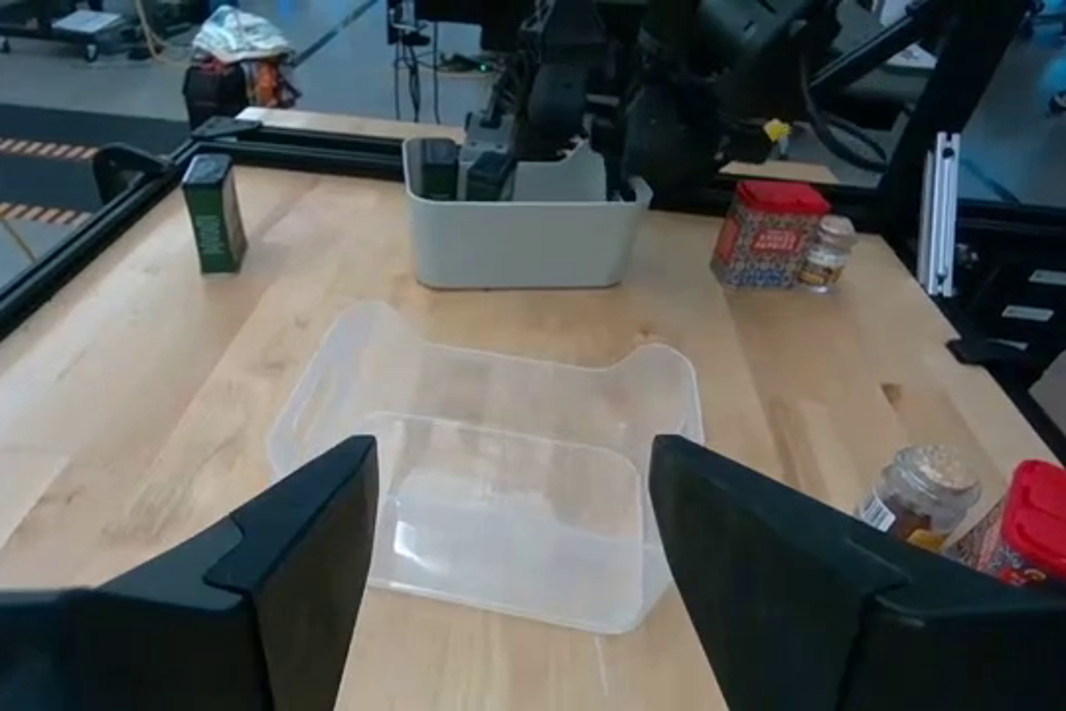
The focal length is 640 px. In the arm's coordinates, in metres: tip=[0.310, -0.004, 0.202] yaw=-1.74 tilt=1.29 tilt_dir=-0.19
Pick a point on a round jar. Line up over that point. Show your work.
Round jar: at (926, 492)
Going straight down, the gripper lands: below the image
Gap right in the image ≈ 0.237 m
Gap up in the image ≈ 0.143 m
Image right, in the arm's axes = (cos(yaw), sin(yaw)) = (cos(-1.74), sin(-1.74)) = (-0.168, -0.986)
Image up, in the arm's axes = (-sin(yaw), cos(yaw)) = (0.986, -0.168)
Move = gap right × image right + gap up × image up = 0.237 × (-0.168, -0.986) + 0.143 × (0.986, -0.168) = (0.101, -0.258) m
Target = tip + move = (0.310, -0.004) + (0.101, -0.258) = (0.411, -0.262) m
Distance to move = √(0.101² + (-0.258)²) = 0.277 m
Lined up to begin with (within 0.02 m)? 0.277 ≥ 0.02, so no
